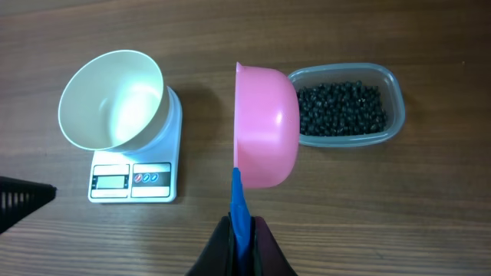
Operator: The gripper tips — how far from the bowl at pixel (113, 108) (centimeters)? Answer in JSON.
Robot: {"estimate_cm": 41.7}
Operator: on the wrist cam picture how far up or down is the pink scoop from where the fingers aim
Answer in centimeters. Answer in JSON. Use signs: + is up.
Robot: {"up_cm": 3.0}
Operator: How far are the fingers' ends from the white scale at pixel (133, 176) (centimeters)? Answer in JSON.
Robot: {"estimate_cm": 35.7}
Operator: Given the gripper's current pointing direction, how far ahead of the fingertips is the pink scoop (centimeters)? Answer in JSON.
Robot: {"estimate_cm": 3.2}
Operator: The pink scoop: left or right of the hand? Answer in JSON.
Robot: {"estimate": "right"}
